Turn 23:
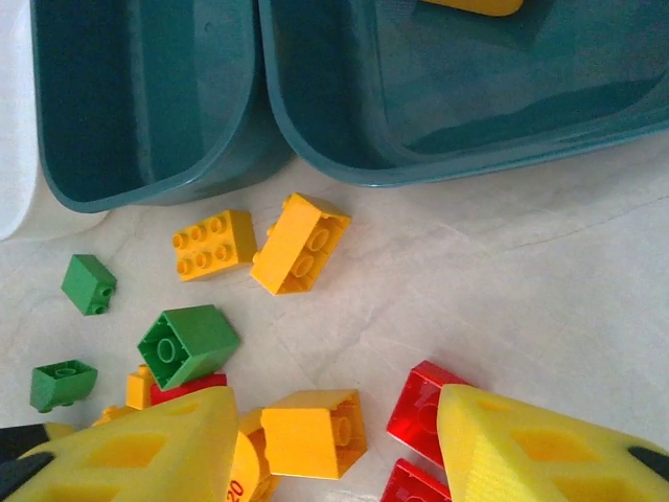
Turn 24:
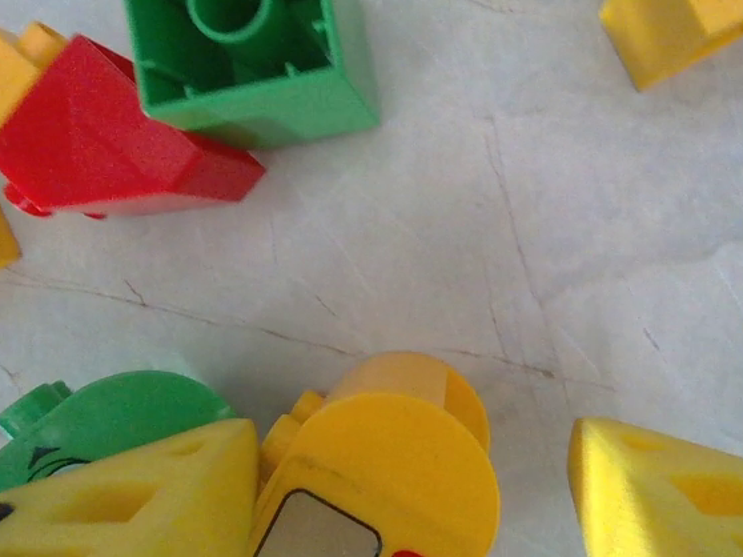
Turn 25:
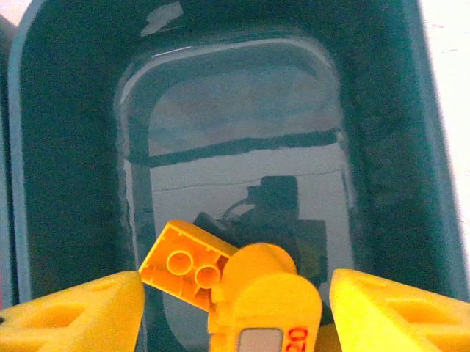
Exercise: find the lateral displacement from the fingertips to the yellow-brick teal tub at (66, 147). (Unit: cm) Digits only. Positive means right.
-8.5
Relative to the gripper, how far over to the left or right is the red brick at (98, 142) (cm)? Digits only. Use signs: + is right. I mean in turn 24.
-5.5
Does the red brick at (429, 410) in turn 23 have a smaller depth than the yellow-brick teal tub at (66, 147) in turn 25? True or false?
False.
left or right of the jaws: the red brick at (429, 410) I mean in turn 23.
right
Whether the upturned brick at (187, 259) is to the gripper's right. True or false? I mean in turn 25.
False.
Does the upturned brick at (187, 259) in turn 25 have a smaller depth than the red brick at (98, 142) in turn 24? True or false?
False.
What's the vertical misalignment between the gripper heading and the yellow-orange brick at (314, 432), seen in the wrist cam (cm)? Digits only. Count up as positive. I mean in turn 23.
-8.4
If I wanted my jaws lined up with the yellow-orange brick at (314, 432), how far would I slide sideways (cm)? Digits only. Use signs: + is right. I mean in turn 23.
-0.9
